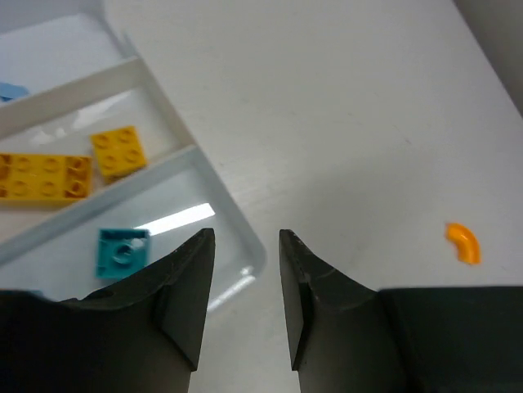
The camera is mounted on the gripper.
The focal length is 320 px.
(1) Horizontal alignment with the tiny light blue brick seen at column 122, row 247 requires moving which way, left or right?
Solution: Left.
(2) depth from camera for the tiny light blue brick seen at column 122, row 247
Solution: 20.8 cm.
